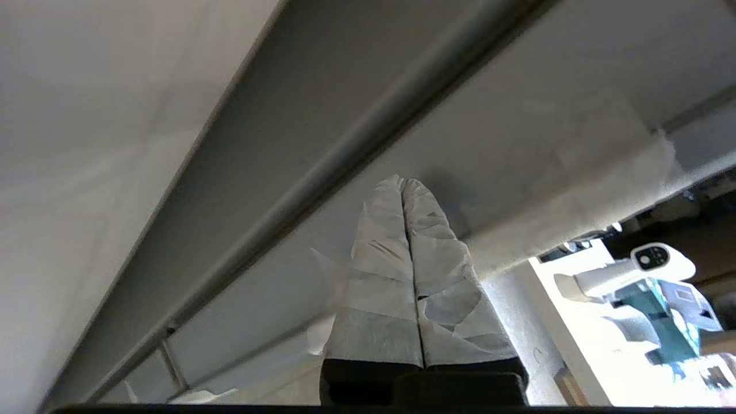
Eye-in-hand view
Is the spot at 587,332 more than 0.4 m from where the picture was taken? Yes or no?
Yes
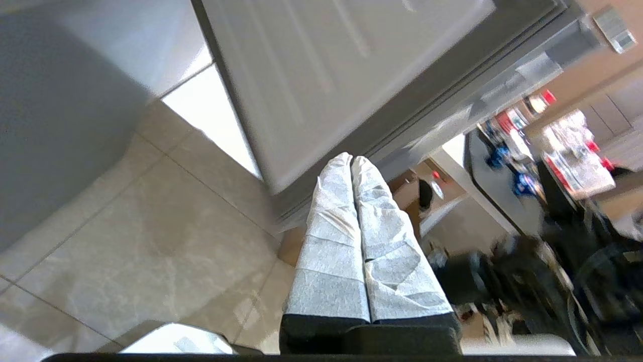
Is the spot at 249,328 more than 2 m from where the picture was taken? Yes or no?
No
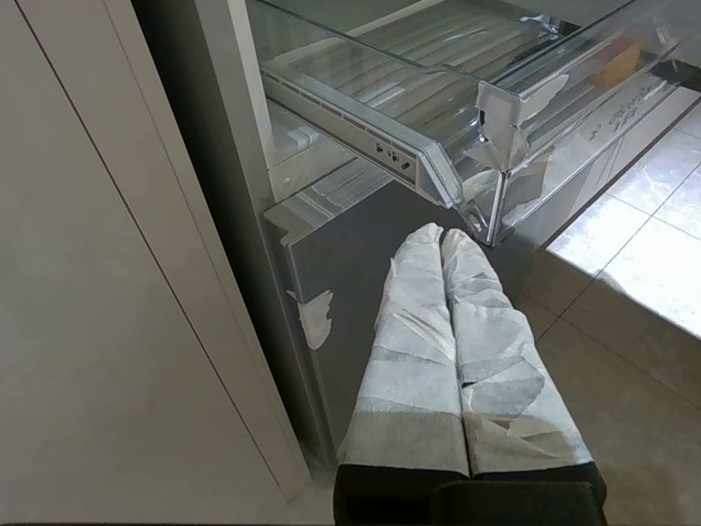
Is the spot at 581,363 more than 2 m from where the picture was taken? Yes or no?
No
